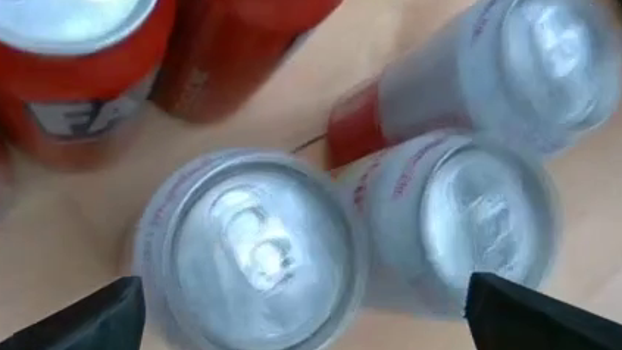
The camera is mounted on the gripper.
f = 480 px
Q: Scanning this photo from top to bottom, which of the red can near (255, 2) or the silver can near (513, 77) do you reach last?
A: the silver can
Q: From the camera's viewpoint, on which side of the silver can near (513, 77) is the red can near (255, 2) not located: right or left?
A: right
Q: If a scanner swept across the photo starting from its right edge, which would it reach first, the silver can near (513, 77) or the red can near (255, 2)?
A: the silver can
